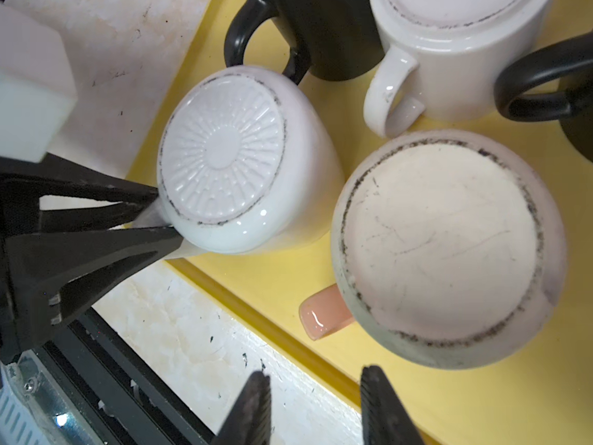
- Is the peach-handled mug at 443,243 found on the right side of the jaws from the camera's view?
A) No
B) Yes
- B
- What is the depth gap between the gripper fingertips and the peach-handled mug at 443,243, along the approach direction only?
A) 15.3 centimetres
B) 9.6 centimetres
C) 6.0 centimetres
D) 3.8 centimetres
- D
